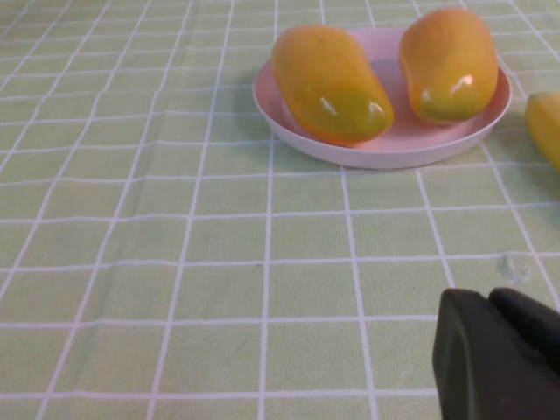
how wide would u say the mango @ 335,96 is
about 63mm
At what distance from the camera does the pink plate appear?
about 368mm
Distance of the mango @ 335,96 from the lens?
about 335mm
